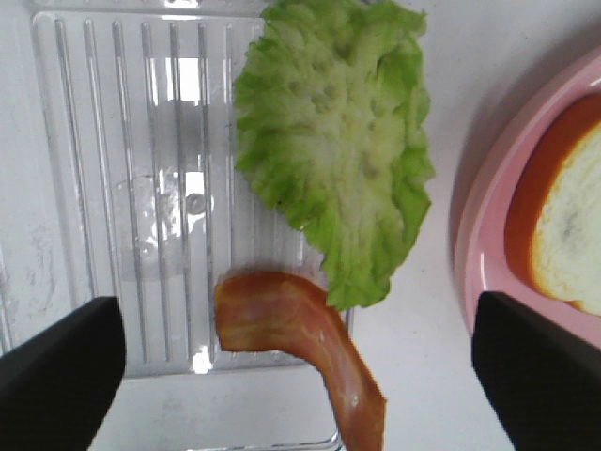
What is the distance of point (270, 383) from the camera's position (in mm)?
253

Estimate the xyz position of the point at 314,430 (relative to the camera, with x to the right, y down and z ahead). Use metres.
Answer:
(0.009, 0.129, 0.267)

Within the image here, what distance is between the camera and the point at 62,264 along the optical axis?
0.709 feet

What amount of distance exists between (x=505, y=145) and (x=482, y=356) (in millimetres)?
109

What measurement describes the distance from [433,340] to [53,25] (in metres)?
0.23

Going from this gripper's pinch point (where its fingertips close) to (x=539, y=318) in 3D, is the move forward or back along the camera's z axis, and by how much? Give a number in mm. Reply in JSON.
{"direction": "back", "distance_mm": 19}

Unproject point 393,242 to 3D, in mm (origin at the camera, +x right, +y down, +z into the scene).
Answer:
(27, 11, 134)

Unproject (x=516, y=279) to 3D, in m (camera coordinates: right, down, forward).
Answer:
(0.112, 0.038, 0.241)

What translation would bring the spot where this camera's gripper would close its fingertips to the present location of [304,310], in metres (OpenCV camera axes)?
(0.003, 0.020, 0.105)

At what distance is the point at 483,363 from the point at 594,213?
0.13 meters

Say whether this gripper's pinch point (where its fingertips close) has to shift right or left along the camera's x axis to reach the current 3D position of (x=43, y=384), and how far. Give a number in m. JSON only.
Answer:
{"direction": "left", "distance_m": 0.046}

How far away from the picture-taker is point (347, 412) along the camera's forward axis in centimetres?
18.3

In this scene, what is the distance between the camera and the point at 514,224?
224 mm

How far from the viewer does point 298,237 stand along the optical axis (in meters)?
0.23

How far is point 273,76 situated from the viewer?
186 millimetres

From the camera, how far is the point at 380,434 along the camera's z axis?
0.16m

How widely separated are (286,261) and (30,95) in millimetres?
132

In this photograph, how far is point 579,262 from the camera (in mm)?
217

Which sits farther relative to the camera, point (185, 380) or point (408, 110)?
point (185, 380)

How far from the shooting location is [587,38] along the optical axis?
0.690 ft

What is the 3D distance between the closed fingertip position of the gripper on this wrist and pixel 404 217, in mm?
42

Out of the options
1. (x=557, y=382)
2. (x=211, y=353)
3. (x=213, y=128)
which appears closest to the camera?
(x=557, y=382)

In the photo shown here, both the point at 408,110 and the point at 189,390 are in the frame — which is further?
the point at 189,390

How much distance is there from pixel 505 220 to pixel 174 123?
16.4 centimetres

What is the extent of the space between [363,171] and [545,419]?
88mm

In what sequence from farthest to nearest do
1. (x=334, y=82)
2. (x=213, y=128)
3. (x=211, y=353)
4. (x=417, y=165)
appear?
(x=211, y=353)
(x=213, y=128)
(x=334, y=82)
(x=417, y=165)

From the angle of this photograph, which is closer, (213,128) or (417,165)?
(417,165)
